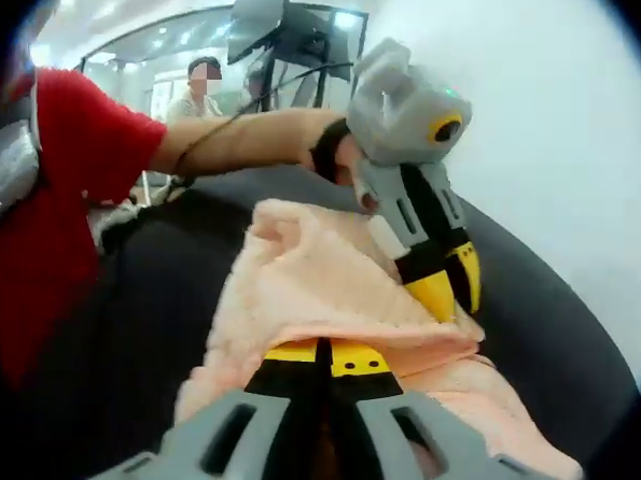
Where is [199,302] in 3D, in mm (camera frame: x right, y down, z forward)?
(-93, 49, 153)

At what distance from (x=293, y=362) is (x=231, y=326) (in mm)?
57

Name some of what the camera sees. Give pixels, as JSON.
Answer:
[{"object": "black table", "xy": [136, 297]}, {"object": "towel", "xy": [319, 276]}, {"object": "white wall", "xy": [545, 136]}]

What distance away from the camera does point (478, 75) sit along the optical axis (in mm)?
424

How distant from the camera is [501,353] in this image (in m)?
0.13

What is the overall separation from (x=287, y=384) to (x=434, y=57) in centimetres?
110.7

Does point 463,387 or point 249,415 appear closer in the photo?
point 249,415

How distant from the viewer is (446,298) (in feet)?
0.45

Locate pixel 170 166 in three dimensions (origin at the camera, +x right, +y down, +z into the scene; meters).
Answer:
(-0.237, -0.113, 0.287)

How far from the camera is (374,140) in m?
0.13

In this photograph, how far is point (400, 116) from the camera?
11.3 cm

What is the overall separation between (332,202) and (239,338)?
0.956ft

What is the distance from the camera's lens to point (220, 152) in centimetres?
26.8

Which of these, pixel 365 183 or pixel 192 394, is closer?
pixel 192 394

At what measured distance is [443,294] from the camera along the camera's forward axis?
0.14 m

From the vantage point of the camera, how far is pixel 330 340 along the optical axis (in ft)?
0.33

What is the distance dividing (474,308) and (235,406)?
17.8 centimetres

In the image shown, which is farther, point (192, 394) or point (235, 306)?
point (235, 306)
